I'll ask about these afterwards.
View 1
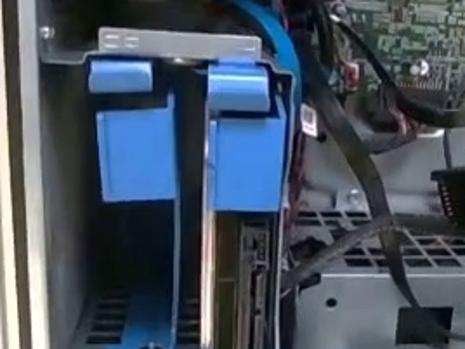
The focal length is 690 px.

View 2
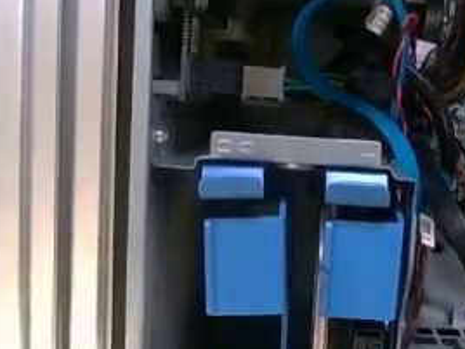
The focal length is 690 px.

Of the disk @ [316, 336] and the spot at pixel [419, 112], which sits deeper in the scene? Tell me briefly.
I think the spot at pixel [419, 112].
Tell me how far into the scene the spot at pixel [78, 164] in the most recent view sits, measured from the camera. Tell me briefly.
It's roughly 34.9 cm from the lens.
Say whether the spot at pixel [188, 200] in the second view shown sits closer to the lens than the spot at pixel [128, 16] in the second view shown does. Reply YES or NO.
NO.
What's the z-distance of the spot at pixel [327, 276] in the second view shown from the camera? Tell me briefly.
Depth: 17.8 cm.
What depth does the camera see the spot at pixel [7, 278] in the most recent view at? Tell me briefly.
Close to 35.9 cm.
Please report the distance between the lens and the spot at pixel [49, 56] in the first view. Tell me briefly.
Maybe 19.0 cm.
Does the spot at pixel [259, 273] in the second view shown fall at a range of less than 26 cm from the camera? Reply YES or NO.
YES.
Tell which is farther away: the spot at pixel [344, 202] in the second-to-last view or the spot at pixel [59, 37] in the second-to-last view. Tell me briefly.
The spot at pixel [344, 202] in the second-to-last view is the more distant one.
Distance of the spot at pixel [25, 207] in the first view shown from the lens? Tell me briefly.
It's 19.0 cm away.
